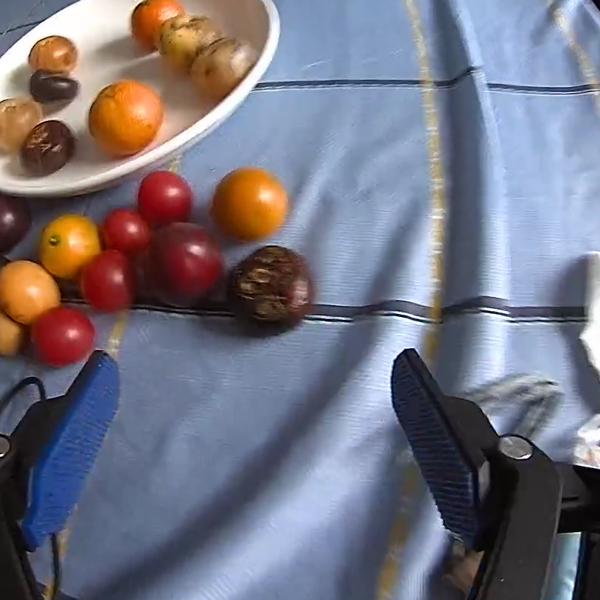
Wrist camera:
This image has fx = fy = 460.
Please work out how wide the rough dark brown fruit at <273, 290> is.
Approximately 0.039 meters
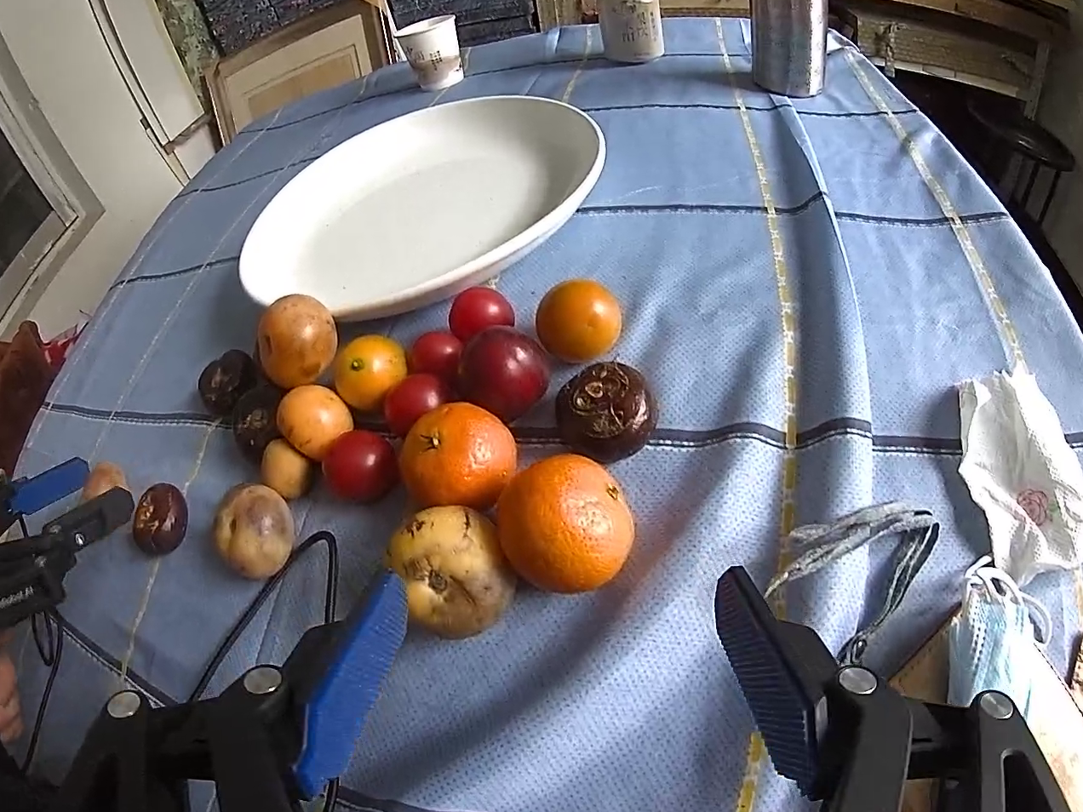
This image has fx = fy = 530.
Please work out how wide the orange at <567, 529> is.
Approximately 0.042 meters
